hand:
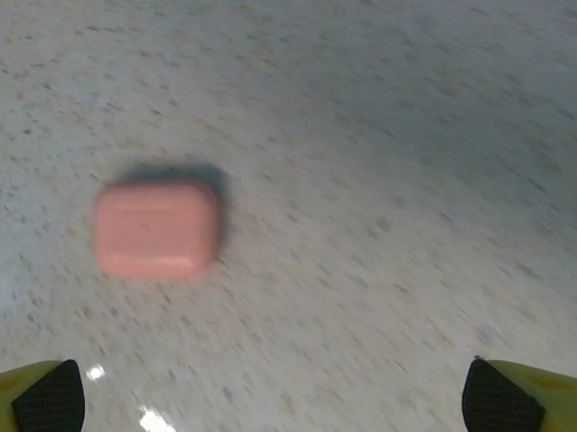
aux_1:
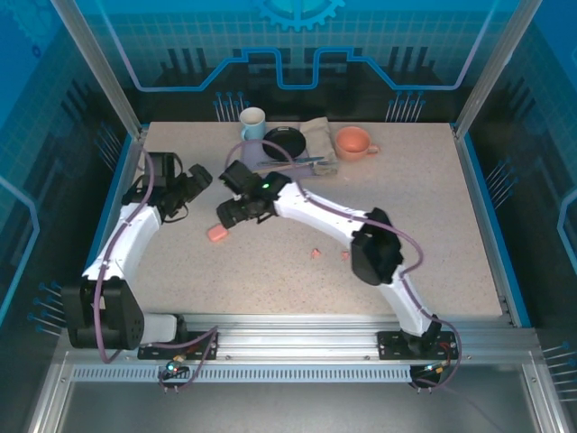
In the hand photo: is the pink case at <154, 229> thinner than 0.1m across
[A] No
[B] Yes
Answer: B
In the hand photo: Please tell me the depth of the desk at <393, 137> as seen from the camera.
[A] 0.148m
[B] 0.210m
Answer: B
